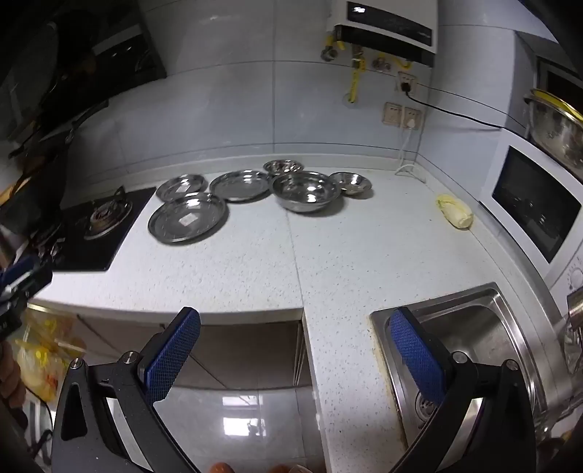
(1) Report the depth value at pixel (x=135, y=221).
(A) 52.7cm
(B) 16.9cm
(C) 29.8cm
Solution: A
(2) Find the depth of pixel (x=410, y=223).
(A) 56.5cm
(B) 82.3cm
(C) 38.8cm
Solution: A
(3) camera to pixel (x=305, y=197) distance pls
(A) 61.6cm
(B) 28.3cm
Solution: A
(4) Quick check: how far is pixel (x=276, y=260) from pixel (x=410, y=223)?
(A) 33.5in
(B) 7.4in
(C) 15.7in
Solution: C
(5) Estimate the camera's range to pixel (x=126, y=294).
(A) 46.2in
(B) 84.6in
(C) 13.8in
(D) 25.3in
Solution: C
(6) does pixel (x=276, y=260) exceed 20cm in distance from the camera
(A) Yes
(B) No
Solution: A
